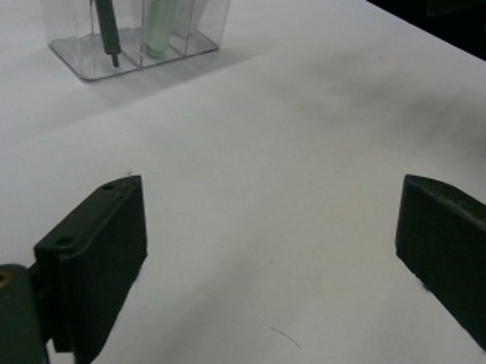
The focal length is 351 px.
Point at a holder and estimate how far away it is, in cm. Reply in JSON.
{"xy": [76, 26], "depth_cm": 20.6}
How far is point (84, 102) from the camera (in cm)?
22.1
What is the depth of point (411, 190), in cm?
9.3
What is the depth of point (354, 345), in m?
0.15
